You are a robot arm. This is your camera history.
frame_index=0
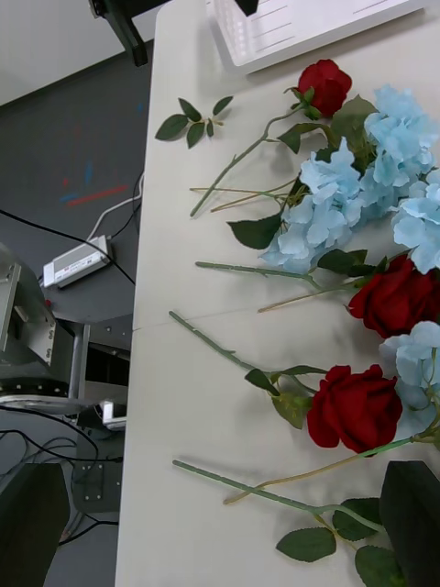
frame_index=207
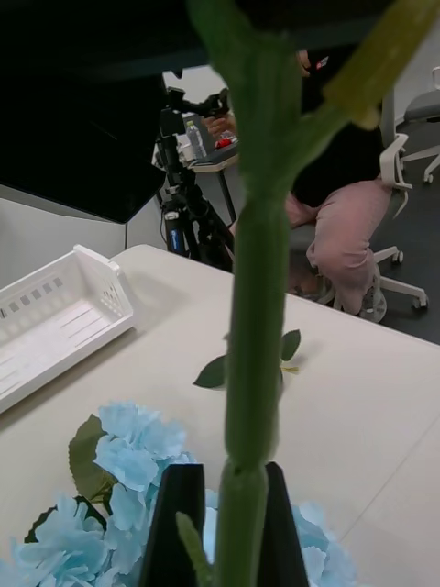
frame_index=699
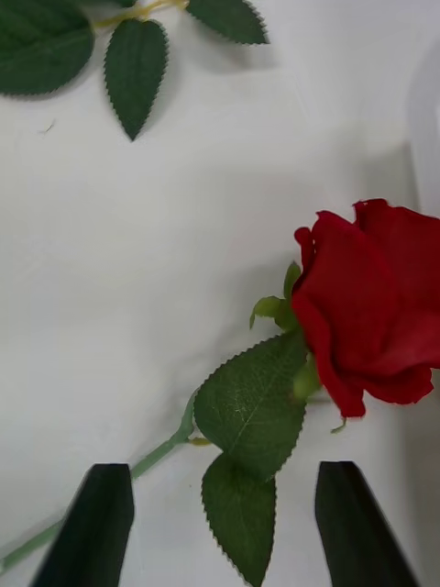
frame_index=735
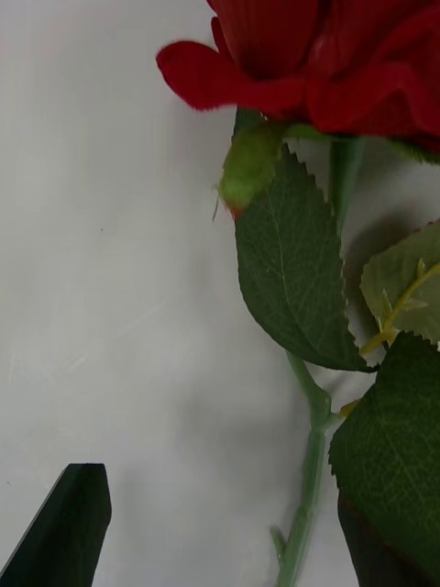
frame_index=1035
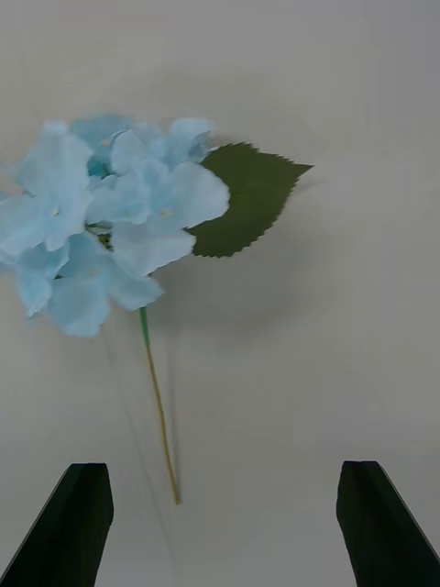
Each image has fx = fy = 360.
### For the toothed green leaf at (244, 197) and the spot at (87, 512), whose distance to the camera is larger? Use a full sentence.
Of the toothed green leaf at (244, 197) and the spot at (87, 512), the more distant from the viewpoint is the toothed green leaf at (244, 197).

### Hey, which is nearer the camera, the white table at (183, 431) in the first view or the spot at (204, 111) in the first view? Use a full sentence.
Of the white table at (183, 431) in the first view and the spot at (204, 111) in the first view, the camera is closer to the white table at (183, 431) in the first view.

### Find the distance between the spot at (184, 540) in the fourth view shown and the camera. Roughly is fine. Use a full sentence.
Seen from the camera, the spot at (184, 540) in the fourth view shown lies at a depth of 13 cm.

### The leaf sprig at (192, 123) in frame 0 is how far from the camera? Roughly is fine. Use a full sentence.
The z-distance from the camera to the leaf sprig at (192, 123) in frame 0 is 67 cm.

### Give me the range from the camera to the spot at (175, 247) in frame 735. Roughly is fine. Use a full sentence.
The spot at (175, 247) in frame 735 has a depth from the camera of 12 cm.

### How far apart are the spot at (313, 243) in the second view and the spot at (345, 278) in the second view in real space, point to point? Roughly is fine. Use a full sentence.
The segment joining the spot at (313, 243) in the second view and the spot at (345, 278) in the second view has a length of 18 cm.

